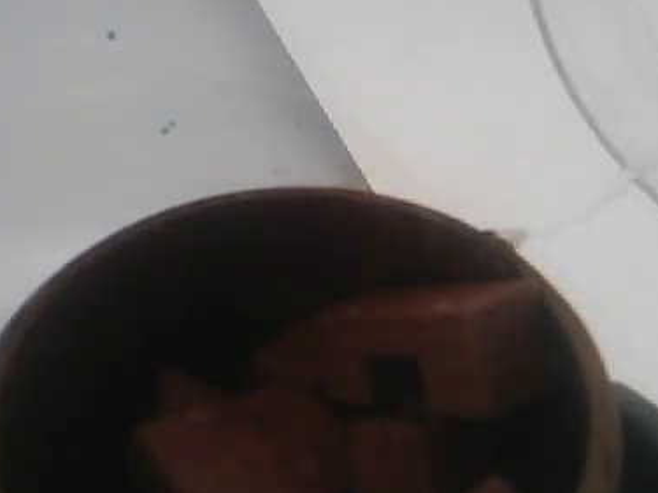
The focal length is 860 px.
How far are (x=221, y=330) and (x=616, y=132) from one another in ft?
0.216

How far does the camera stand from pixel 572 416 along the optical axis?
0.104 metres

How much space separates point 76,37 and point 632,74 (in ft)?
1.563

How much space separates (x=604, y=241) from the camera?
39.7cm

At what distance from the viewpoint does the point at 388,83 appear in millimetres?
488

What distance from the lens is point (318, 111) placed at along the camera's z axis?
0.603 metres

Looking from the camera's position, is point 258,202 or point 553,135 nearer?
point 258,202

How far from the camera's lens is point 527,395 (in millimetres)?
106

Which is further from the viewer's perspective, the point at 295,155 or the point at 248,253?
the point at 295,155

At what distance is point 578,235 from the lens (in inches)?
16.21

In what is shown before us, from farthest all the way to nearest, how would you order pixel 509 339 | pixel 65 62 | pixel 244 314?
1. pixel 65 62
2. pixel 244 314
3. pixel 509 339

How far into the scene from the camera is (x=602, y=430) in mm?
97

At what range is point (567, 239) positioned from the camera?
16.64 inches

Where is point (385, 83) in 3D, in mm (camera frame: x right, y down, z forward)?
(32, -94, 493)

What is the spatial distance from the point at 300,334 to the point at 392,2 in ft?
1.116

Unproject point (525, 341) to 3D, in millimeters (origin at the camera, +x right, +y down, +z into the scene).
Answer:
(23, 11, 106)

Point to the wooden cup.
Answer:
(292, 428)
